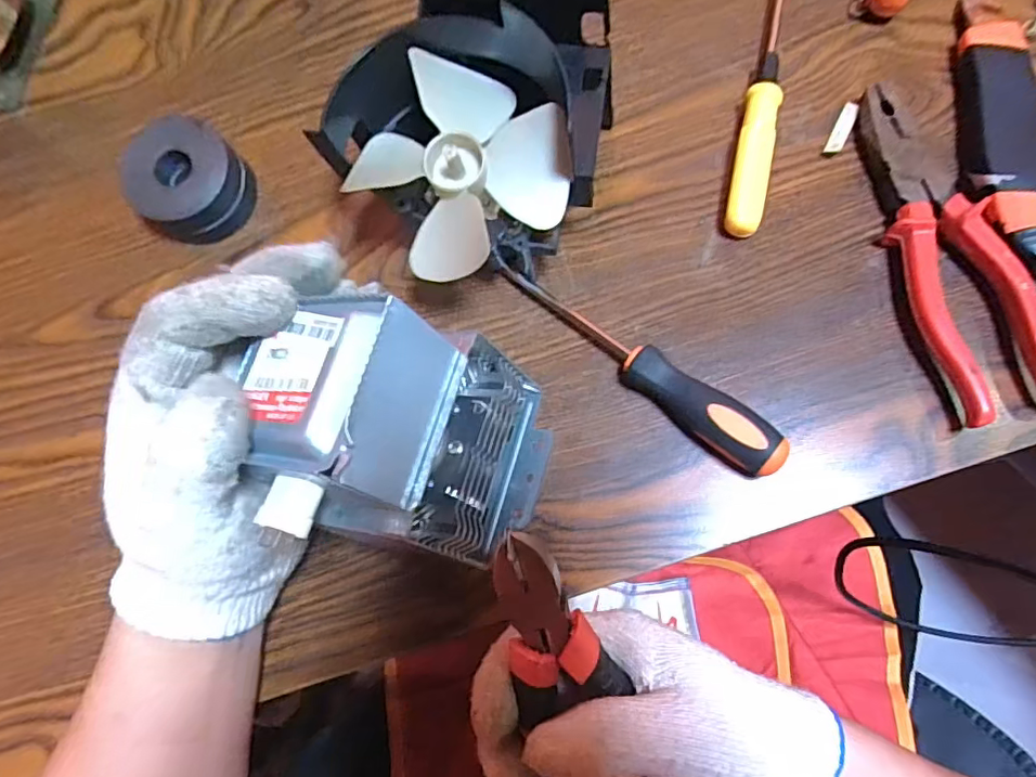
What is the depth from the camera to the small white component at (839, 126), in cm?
34.8
